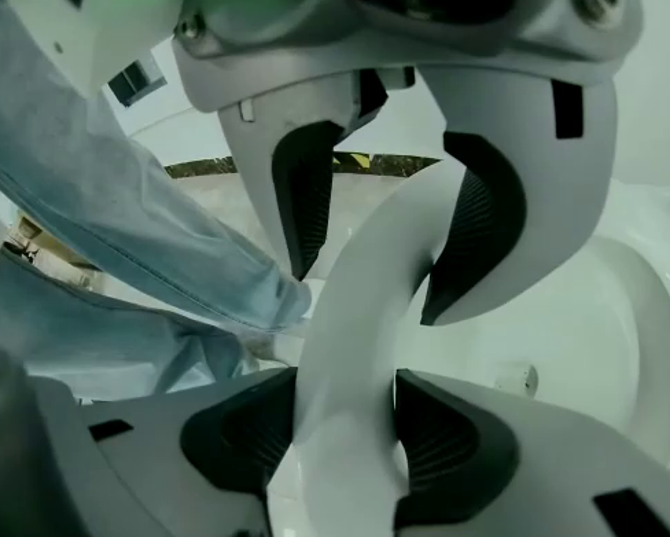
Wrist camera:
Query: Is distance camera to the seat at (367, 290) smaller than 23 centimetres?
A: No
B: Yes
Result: B
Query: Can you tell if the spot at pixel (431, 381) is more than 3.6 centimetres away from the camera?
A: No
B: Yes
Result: B
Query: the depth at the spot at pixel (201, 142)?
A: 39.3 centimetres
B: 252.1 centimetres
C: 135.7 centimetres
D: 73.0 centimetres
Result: D
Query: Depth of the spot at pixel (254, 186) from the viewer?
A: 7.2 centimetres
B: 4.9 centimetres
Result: A
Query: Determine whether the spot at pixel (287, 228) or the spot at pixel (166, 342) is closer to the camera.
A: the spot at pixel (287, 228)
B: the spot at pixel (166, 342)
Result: A
